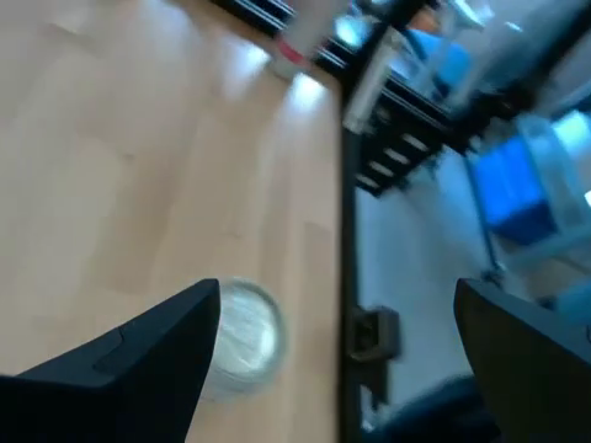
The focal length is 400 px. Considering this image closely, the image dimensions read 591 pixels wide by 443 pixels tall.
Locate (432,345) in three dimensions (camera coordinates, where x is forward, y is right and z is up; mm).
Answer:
(1662, 576, -520)

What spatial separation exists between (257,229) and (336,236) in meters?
0.104

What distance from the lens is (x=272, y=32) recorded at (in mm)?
583

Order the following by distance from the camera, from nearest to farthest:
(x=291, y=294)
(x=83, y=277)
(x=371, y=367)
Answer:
1. (x=83, y=277)
2. (x=371, y=367)
3. (x=291, y=294)

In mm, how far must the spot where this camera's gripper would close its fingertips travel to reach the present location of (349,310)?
314

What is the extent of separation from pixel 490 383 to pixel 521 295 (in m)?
2.454

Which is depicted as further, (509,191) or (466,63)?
(509,191)

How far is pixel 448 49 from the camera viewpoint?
5.960ft

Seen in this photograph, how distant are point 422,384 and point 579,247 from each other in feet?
4.058

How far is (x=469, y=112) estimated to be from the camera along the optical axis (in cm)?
69.2

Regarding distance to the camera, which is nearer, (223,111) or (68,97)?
(68,97)

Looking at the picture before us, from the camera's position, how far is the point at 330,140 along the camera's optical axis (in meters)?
0.548

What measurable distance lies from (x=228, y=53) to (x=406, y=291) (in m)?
1.444

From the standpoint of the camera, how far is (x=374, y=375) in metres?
0.355

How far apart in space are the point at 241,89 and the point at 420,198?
1.818m

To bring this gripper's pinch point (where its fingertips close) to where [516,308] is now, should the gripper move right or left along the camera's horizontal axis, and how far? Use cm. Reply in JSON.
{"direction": "right", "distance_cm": 3.6}

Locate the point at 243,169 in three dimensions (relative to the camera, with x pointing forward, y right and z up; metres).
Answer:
(0.434, -0.057, 0.057)

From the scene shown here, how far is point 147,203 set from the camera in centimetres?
35.3

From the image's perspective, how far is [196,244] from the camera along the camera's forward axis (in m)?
0.360

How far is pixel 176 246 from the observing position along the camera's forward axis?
0.348 metres

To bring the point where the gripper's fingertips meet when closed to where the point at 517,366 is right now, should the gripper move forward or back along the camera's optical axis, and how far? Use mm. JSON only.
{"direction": "back", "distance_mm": 32}

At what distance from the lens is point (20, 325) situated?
260mm

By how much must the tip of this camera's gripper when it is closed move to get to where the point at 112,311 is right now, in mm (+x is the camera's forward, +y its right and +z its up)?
(185, -146, -47)

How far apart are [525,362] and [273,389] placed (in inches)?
11.44

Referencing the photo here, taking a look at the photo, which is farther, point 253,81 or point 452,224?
point 452,224

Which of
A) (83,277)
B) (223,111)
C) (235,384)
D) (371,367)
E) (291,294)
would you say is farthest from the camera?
(223,111)

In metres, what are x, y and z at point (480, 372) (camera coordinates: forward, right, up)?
(0.091, 0.043, -0.035)
